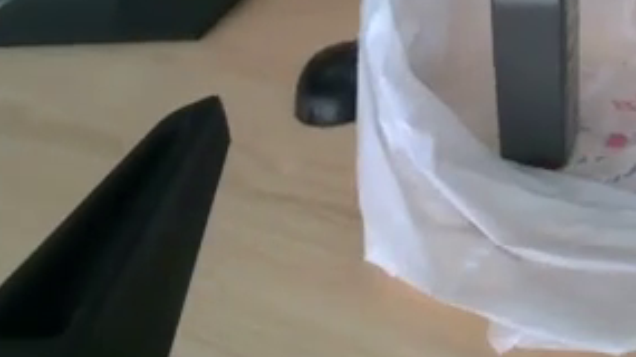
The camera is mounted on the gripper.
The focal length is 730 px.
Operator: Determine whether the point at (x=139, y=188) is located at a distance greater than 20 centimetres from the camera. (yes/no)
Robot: No.
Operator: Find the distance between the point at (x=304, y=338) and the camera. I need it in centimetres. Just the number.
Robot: 30.9
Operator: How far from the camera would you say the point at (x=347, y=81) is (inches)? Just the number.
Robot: 18.0
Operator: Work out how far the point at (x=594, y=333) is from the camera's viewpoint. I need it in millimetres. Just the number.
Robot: 255
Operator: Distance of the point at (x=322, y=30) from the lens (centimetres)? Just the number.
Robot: 58.6
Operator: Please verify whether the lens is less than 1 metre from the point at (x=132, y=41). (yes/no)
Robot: Yes.
